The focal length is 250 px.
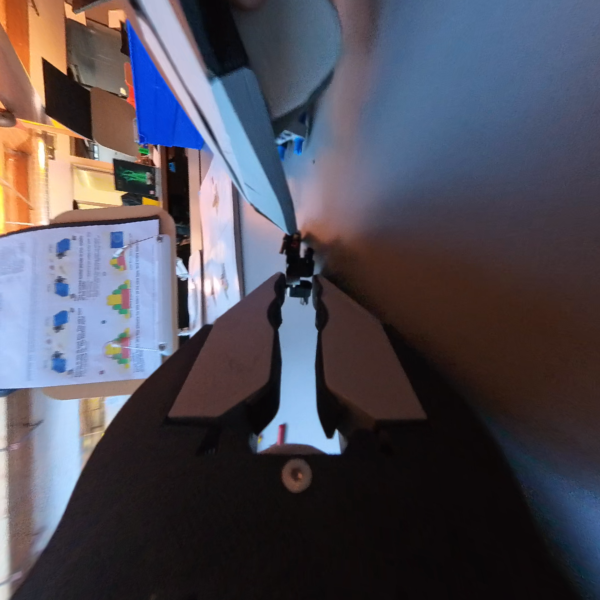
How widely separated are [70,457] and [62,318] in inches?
253.79

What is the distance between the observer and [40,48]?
4.55 metres

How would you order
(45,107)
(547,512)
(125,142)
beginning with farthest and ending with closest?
(125,142), (45,107), (547,512)

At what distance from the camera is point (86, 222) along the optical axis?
467 millimetres

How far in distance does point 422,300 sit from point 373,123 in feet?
0.27

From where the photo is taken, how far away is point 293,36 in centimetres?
9.0

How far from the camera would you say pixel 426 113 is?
0.300 feet

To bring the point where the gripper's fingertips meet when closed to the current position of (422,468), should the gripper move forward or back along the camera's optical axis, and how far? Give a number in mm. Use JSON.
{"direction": "back", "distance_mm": 98}

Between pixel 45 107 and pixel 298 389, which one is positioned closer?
pixel 298 389

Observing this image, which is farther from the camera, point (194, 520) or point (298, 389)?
point (298, 389)

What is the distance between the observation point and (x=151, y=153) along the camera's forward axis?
188.7cm

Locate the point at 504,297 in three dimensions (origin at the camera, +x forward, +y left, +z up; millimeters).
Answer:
(73, -59, 1)

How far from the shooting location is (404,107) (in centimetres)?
9.9

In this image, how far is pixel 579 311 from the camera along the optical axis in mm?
60

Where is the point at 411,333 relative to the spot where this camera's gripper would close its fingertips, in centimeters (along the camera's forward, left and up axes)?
(-5.2, -4.4, -2.8)

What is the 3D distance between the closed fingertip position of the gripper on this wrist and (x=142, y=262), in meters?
0.42

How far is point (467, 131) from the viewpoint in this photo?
8.0 centimetres

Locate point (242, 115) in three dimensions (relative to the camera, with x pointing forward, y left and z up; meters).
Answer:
(0.086, 0.020, 0.063)

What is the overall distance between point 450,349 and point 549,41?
8.6 centimetres

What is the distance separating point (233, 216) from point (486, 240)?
261 millimetres

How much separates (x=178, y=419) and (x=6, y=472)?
6911 millimetres

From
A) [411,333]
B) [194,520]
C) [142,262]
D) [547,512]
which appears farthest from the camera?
[142,262]

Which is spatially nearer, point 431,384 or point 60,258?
point 431,384

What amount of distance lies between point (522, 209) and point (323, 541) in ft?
0.30

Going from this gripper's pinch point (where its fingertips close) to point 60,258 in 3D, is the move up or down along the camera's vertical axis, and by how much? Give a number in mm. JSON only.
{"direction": "up", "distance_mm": 60}

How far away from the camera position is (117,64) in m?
4.46

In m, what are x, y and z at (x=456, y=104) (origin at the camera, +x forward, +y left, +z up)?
(0.083, -0.051, 0.064)
